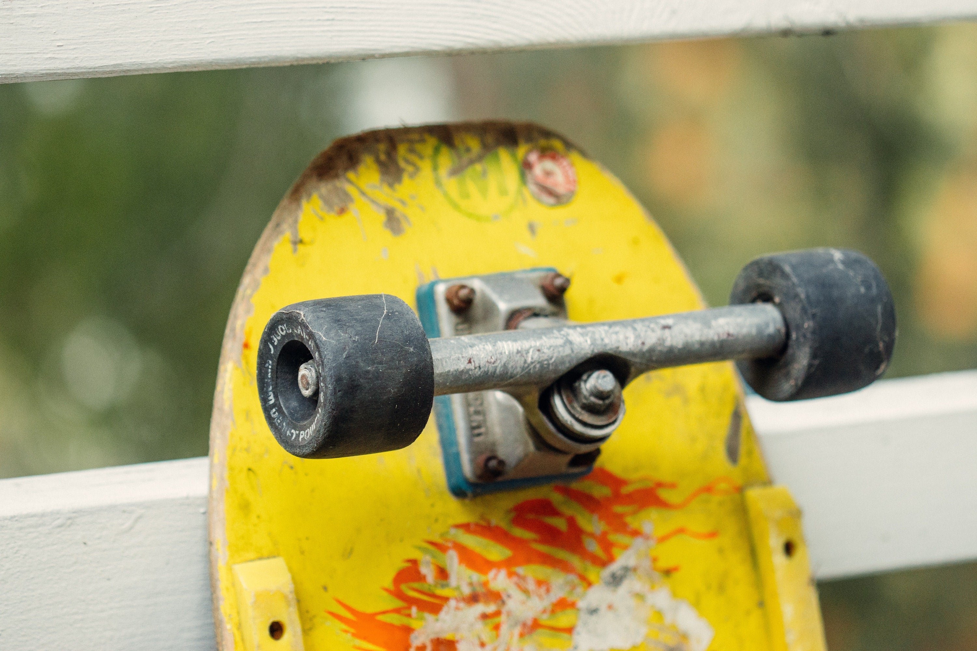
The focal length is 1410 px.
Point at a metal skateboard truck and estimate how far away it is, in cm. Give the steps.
Pixel: (550, 361)
Endpoints: (262, 400), (892, 322)
Size in the image = √((892 - 262)² + (400 - 322)²) = 635 px
Actual size ≈ 22.3 cm
Depth = focal length · actual size / size in the image = 1410 · 22.3 / 635 = 49.5 cm
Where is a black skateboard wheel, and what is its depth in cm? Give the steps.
Pixel: (345, 376)
Endpoints: (259, 387), (433, 366)
Size in the image = √((433 - 259)² + (387 - 366)²) = 175 px
Actual size ≈ 5.5 cm
Depth = focal length · actual size / size in the image = 1410 · 5.5 / 175 = 44.3 cm
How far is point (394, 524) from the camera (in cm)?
51.8
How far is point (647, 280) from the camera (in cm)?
58.0
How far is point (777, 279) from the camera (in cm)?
52.2
